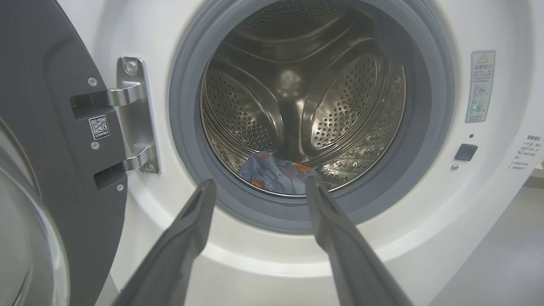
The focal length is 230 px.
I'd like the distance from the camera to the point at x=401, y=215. About 327 mm from the camera.
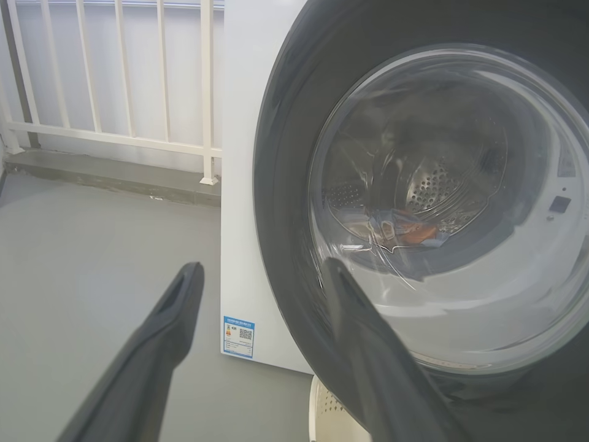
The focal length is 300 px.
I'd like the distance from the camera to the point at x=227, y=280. About 550 mm from the camera.
